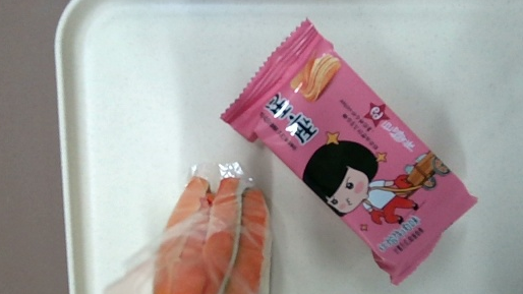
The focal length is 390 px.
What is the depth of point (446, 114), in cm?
19.4
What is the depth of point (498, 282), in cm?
20.7
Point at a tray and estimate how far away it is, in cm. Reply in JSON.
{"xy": [458, 52], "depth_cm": 18.9}
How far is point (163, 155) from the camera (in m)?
0.209
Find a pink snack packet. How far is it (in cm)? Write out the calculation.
Position in the image: (306, 104)
Opposite edges: (262, 66), (439, 237)
Apparent span = √((439 - 262)² + (237 - 66)²) = 246 px
Physical span ≈ 10.9 cm
Distance = focal length · physical span / apparent span = 390 · 10.9 / 246 = 17.3 cm
